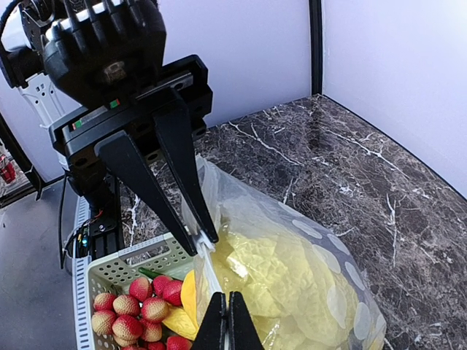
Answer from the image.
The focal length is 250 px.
How far in front of the tool tip does the bag near (x=297, y=277) sit along the gripper's axis, ignoring sideways offset in millimeters? Leave out the unit.
33
From the jaws, how far left or right is the bag near (x=297, y=277) in millimeters? Leave out the unit. Positive means right.
41
